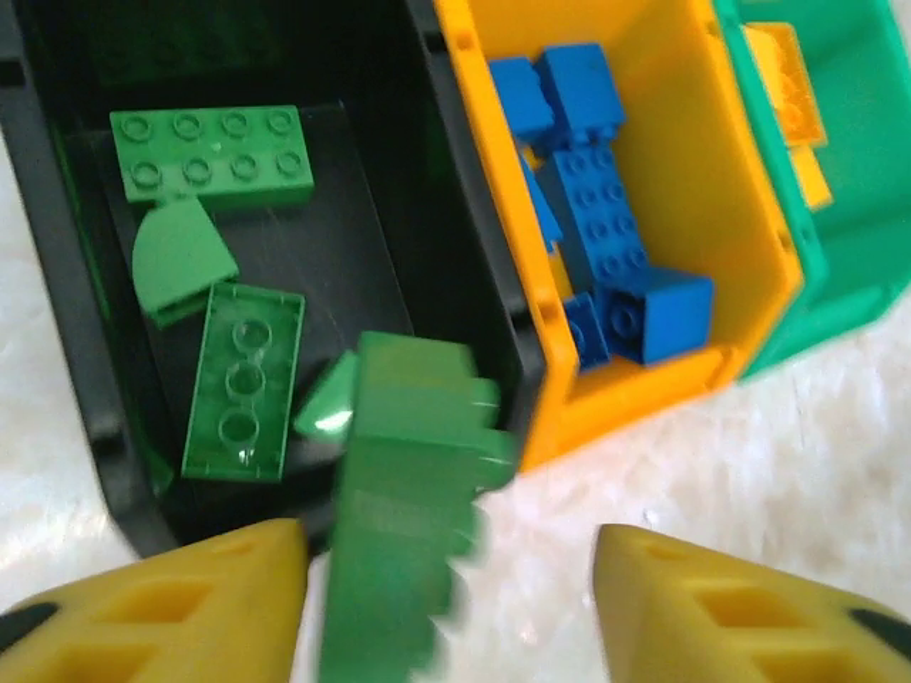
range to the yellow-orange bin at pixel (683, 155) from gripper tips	20.9 centimetres
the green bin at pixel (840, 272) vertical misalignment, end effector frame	2.7 centimetres down
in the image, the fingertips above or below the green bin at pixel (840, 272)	below
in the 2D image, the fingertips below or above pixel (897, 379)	below
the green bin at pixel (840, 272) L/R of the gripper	right
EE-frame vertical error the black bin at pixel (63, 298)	2.7 centimetres up
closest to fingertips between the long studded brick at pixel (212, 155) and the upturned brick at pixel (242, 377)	the upturned brick
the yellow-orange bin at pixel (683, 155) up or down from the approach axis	up
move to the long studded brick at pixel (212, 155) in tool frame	8.4 centimetres left, 4.6 centimetres up, 13.6 centimetres forward
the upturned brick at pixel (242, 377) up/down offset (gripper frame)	2.0 centimetres down
